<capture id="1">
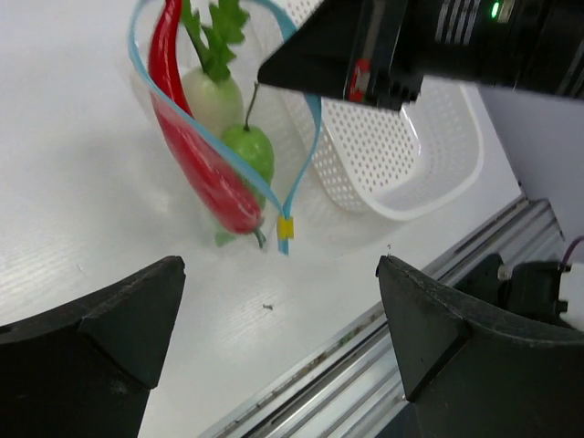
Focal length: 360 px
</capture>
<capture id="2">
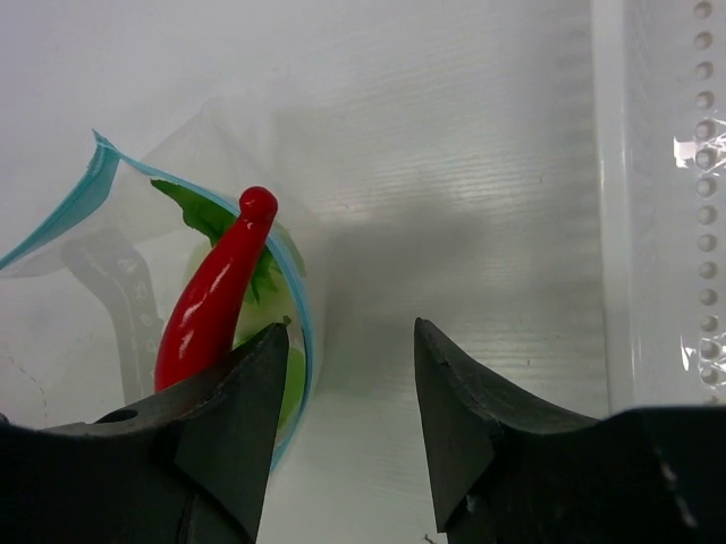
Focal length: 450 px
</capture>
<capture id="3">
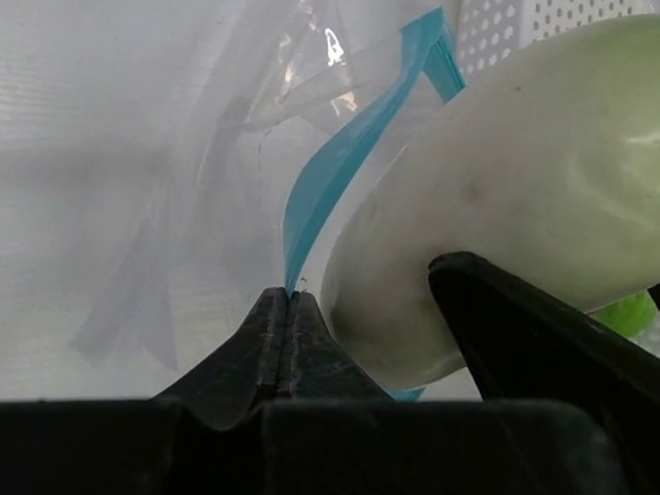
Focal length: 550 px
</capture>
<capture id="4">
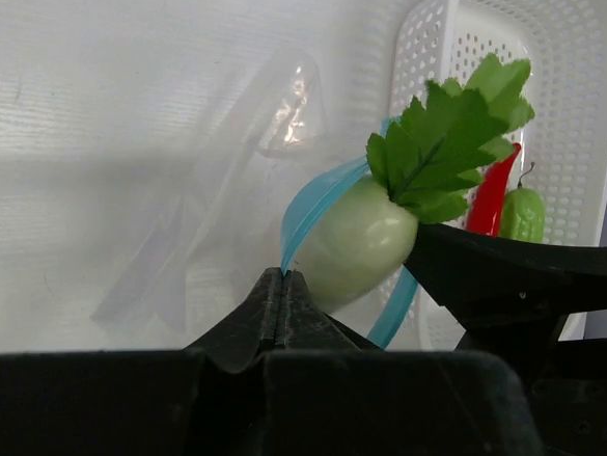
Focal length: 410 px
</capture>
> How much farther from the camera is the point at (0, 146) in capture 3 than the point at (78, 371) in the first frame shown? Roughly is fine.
18cm
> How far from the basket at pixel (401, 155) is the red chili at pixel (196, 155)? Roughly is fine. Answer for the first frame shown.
36cm
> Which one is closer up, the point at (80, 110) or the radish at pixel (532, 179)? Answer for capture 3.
The radish at pixel (532, 179)
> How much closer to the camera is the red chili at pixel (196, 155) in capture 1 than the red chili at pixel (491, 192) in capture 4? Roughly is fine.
19cm
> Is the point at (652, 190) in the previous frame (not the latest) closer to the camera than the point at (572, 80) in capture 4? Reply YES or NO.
YES
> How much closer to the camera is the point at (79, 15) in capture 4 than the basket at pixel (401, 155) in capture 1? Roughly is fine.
26cm
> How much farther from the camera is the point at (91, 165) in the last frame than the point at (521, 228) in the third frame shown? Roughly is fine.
16cm
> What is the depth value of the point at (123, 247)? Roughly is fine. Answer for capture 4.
28cm
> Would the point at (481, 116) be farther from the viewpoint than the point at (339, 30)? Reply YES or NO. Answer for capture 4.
NO
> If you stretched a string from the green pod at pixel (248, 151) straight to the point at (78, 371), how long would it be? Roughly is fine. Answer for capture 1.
21cm
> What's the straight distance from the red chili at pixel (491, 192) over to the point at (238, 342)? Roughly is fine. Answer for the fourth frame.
40cm
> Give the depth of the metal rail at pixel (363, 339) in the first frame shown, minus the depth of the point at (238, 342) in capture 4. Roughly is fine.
35cm
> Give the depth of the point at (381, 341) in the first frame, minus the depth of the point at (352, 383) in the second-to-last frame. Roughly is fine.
36cm
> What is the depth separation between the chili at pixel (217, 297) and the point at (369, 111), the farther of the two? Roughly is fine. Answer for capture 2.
13cm
